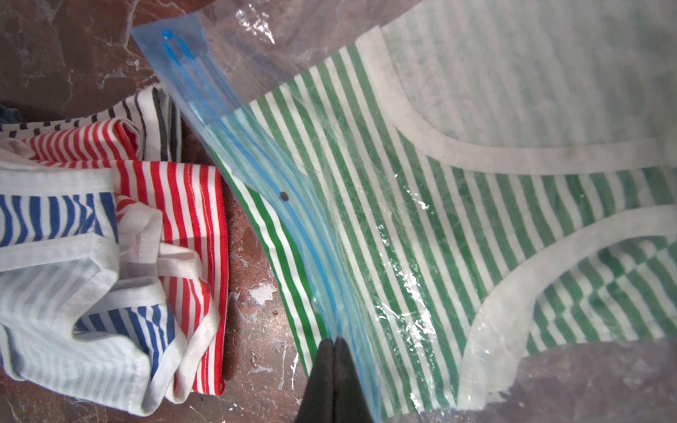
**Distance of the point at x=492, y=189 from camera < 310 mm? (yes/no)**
Yes

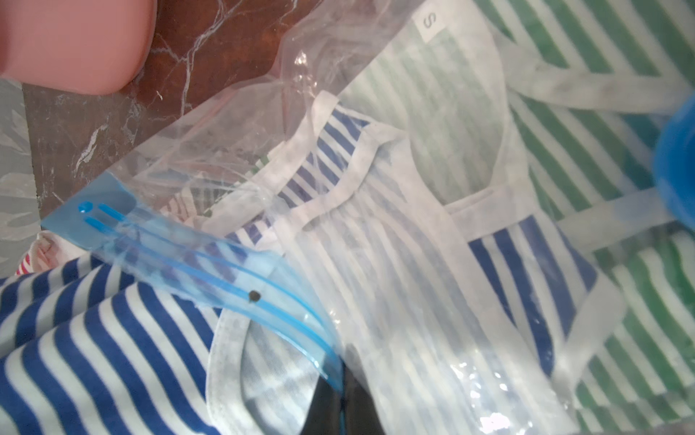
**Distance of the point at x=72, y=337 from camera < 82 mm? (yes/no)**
No

